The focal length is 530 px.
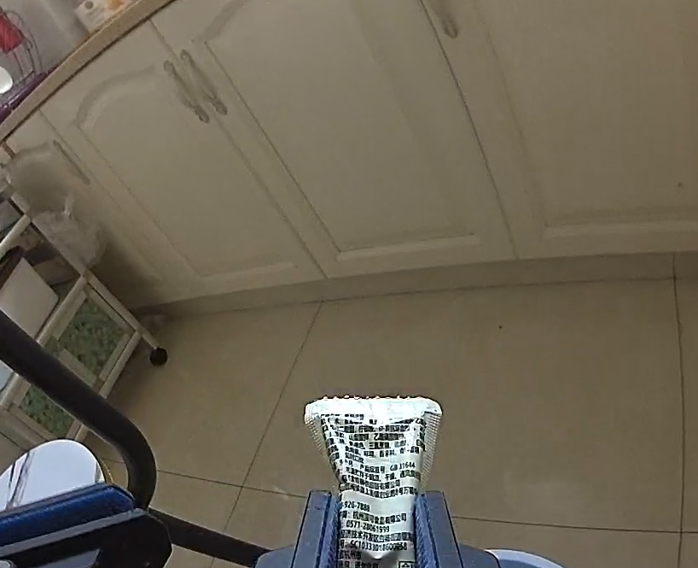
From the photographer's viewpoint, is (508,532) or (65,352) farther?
(65,352)

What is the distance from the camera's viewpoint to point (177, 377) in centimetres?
123.8

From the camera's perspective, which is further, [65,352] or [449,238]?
[65,352]

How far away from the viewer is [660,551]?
1.707 feet

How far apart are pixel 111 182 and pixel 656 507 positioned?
1.167 m

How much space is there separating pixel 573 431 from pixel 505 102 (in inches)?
19.10

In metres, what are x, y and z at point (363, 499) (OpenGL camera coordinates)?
(0.003, -0.046, -0.106)

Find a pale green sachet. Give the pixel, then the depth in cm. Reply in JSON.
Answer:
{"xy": [375, 449], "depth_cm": 11.1}

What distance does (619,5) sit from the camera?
0.518 metres

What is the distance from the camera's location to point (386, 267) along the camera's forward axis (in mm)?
1017

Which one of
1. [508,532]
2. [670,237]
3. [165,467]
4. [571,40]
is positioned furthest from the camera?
[165,467]

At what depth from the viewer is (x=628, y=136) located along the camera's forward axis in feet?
2.113

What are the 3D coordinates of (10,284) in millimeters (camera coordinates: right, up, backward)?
(-760, 31, -1011)

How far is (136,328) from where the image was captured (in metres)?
1.297

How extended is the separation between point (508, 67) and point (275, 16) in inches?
13.06

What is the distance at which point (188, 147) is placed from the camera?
36.51 inches

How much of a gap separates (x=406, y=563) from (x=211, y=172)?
946mm

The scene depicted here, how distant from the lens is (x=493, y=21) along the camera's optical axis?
0.602 meters
